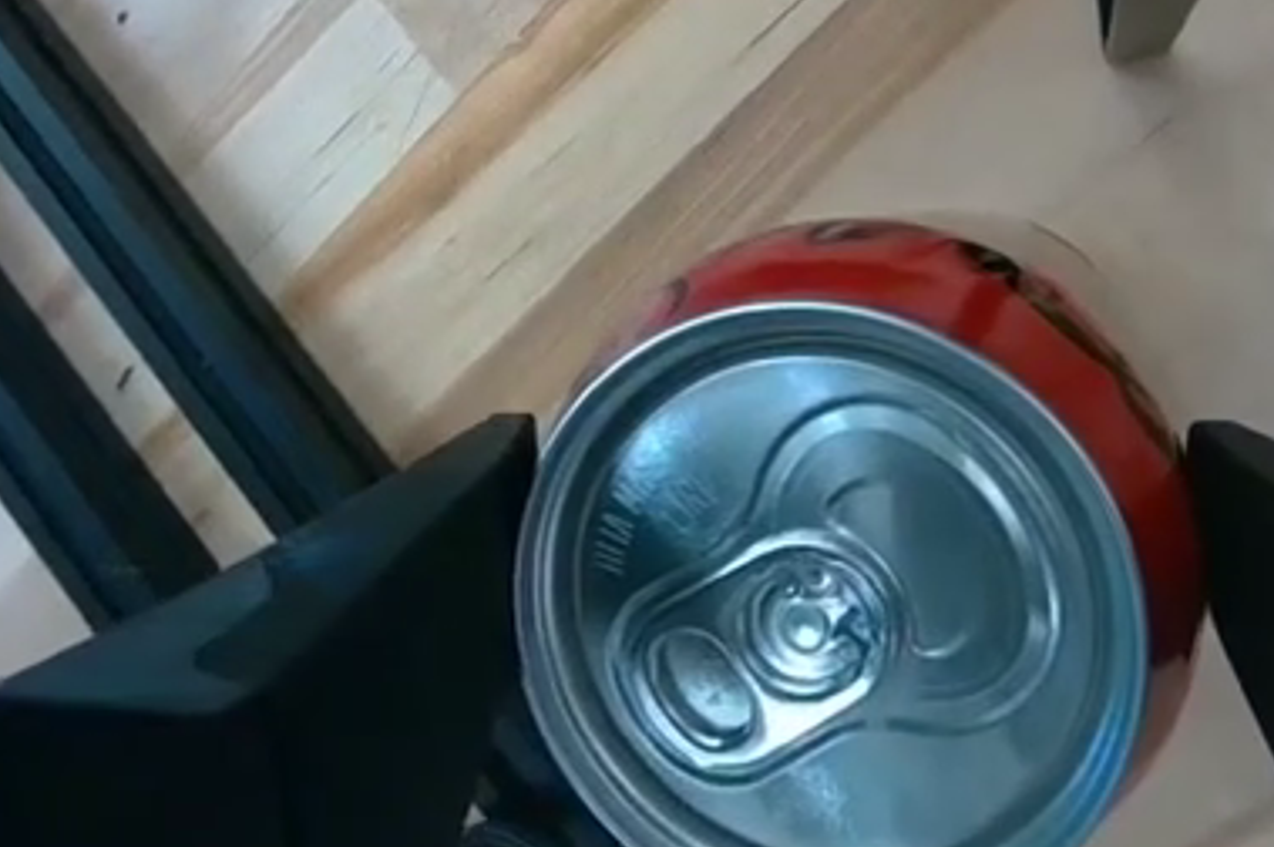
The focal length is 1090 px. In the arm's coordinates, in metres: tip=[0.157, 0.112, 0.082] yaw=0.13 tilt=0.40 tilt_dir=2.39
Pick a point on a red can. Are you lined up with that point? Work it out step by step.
Red can: at (842, 579)
Where the gripper would land: (866, 465)
Gap right in the image: about 0.000 m
Gap up in the image: about -0.007 m
Image right, in the arm's axes = (cos(yaw), sin(yaw)) = (cos(0.13), sin(0.13)) = (0.992, 0.130)
Image up, in the arm's axes = (-sin(yaw), cos(yaw)) = (-0.130, 0.992)
Move = gap right * image right + gap up * image up = 0.000 * (0.992, 0.130) + (-0.007) * (-0.130, 0.992) = (0.001, -0.007) m
Target = tip + move = (0.157, 0.112) + (0.001, -0.007) = (0.158, 0.105) m
Distance to move = sqrt(0.001^2 + (-0.007)^2) = 0.007 m
Lined up (within 0.02 m)? 0.007 < 0.02, so yes
